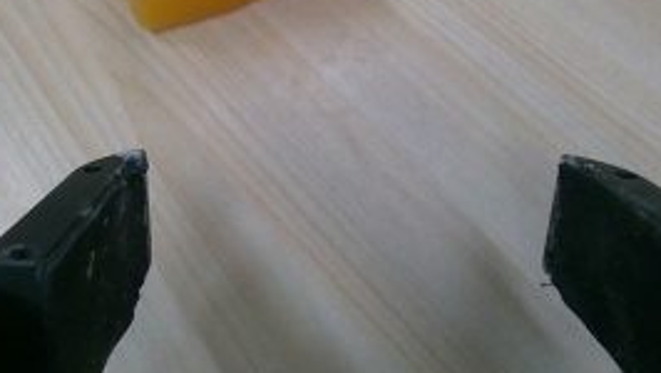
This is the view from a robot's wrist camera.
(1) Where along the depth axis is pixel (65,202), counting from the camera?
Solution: around 7.2 cm
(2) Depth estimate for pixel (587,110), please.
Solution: around 13.8 cm
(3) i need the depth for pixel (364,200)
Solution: around 12.8 cm
